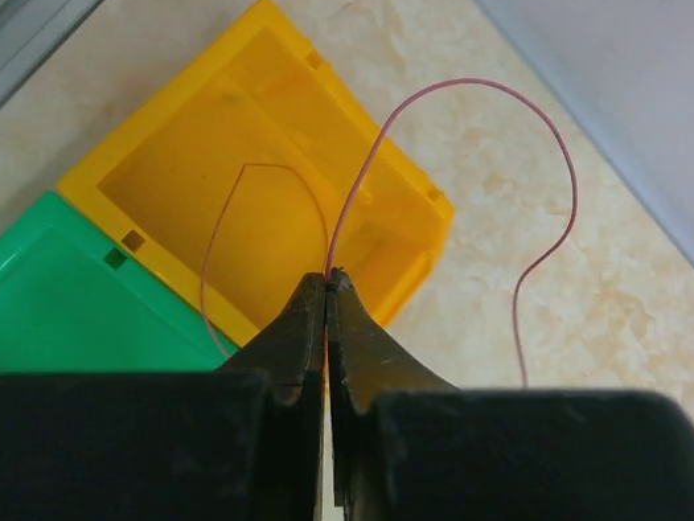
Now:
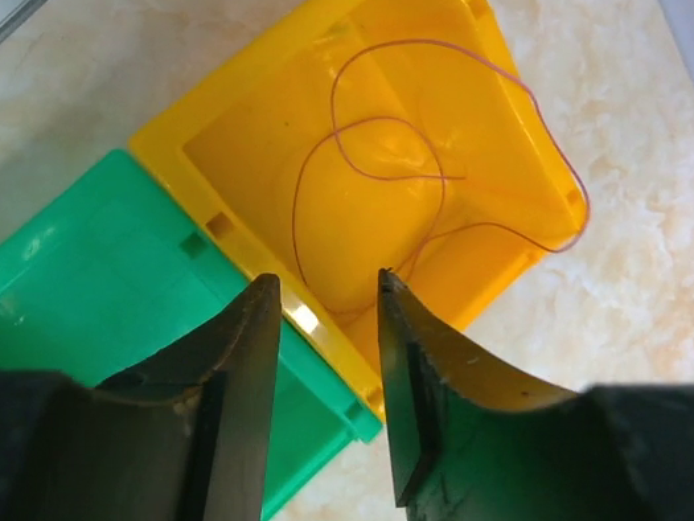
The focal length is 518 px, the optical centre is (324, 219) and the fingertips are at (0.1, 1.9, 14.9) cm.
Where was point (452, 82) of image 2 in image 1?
[320, 120]
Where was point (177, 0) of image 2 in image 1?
[104, 93]
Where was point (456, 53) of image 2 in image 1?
[313, 97]
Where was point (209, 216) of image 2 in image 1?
[123, 233]
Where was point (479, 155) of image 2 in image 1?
[360, 176]
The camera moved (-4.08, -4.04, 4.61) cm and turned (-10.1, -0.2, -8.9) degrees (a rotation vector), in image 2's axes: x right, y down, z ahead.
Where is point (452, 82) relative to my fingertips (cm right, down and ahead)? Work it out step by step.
Match in image 1: (320, 120)
Lens distortion: small
With the camera's turn undone = (320, 120) rotated by (10.1, 0.2, 8.9) degrees = (345, 22)
Shift in x = 345 - 452 = -107 px
Pixels from centre = 345 - 324 = 21 px
Depth = (focal length * move right - pixels from centre * move ahead) / shift = (518 * (-4.08) - 21 * 4.61) / (-107) = (-2113.44 - 96.81) / (-107) = -2210.25 / (-107) = 20.7 cm
Right of the camera = (x - centre x) * depth / focal length = (452 - 324) * 20.7 / 518 = 5.1 cm
Down from the camera = (y - centre y) * depth / focal length = (82 - 219) * 20.7 / 518 = -5.5 cm
Offset = (right, down, depth) - fingertips = (5.1, -5.5, 20.7) - (0.1, 1.9, 14.9) = (5.0, -7.4, 5.8) cm
Would the fingertips close on that exact spot? no
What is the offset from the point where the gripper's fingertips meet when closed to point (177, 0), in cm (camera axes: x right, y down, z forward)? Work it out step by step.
Match in image 1: (104, 93)
Lens distortion: small
With the camera's turn undone = (104, 93) rotated by (10.1, 0.2, 8.9) degrees = (122, -44)
Shift in x = 122 - 177 = -55 px
Pixels from centre = 122 - 324 = -202 px
Depth = (focal length * move right - pixels from centre * move ahead) / shift = (518 * (-4.08) - (-202) * 4.61) / (-55) = (-2113.44 - (-931.22)) / (-55) = -1182.22 / (-55) = 21.5 cm
Right of the camera = (x - centre x) * depth / focal length = (177 - 324) * 21.5 / 518 = -6.1 cm
Down from the camera = (y - centre y) * depth / focal length = (0 - 219) * 21.5 / 518 = -9.1 cm
Offset = (right, down, depth) - fingertips = (-6.1, -9.1, 21.5) - (0.1, 1.9, 14.9) = (-6.2, -11.0, 6.6) cm
Would the fingertips close on that exact spot? no
